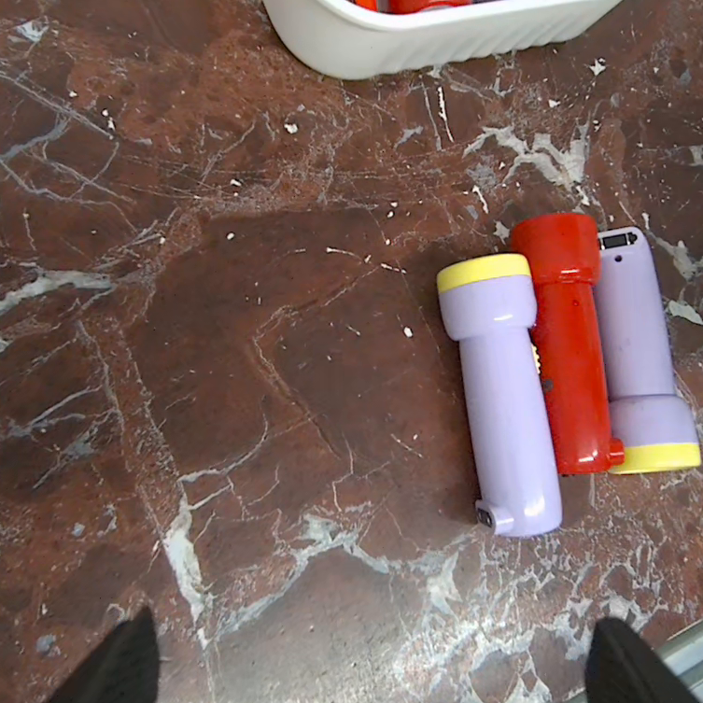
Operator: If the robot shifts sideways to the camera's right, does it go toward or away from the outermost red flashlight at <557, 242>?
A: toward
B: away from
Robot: A: toward
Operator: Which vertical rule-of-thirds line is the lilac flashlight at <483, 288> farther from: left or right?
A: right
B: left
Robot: B: left
